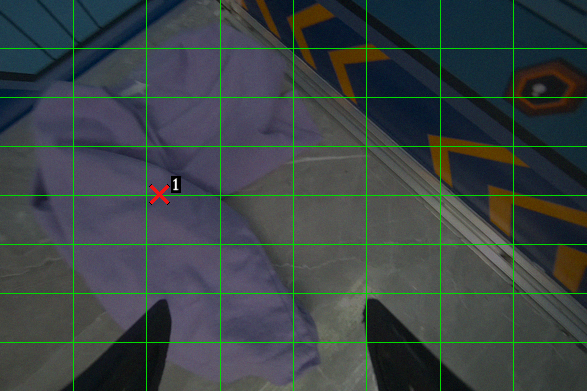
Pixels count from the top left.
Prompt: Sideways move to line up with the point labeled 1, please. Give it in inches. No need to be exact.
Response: 4 in left

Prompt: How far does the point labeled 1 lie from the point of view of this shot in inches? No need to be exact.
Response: 9 in

